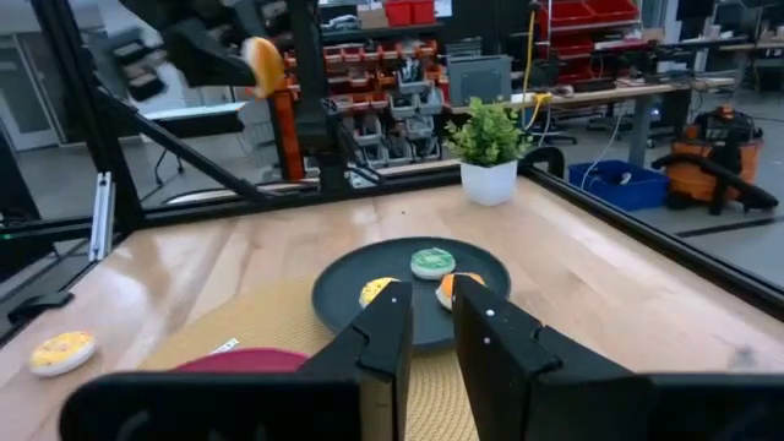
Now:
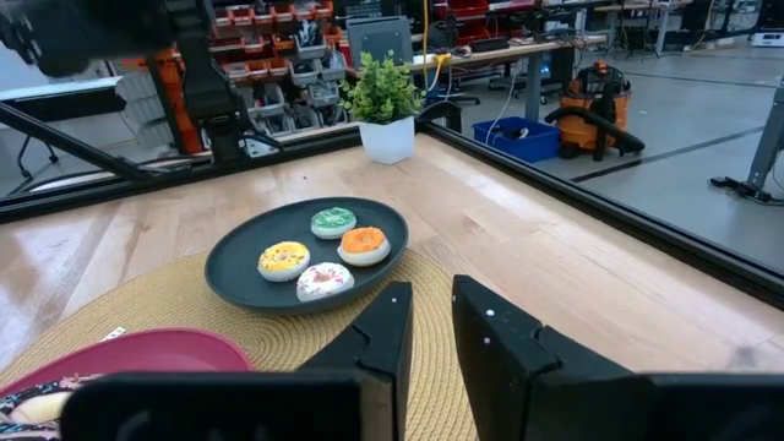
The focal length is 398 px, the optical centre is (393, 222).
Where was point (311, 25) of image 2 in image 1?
[414, 62]
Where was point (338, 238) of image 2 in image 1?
[437, 279]
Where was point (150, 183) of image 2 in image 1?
[263, 204]
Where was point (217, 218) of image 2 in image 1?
[321, 245]
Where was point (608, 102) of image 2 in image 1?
[732, 150]
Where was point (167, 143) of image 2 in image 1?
[272, 163]
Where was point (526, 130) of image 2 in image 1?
[628, 175]
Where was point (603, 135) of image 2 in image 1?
[723, 186]
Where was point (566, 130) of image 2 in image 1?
[677, 178]
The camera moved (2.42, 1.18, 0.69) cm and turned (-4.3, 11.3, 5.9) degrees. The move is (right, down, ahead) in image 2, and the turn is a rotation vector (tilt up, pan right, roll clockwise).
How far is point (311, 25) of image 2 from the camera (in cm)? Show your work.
Same point in image 1: (414, 62)
Lens distortion: small
Without the rotation = (414, 62) rotated by (4.3, -11.3, -5.9) degrees = (315, 26)
Parallax in x = 315 - 311 = 4 px, too small to triangulate
Depth by eye ≈ 193.0 cm
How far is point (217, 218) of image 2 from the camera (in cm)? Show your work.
Same point in image 1: (321, 245)
Lens distortion: small
Without the rotation = (321, 245) rotated by (4.3, -11.3, -5.9) degrees = (238, 227)
Parallax in x = 238 - 217 = 21 px
Pixels from centre = 238 - 393 = -155 px
Depth = (focal length × move right - pixels from centre × move ahead) / parallax = (398 × 2.42 - (-155) × 0.69) / 21 = (963.16 - (-106.95)) / 21 = 1070.11 / 21 = 51.0 cm
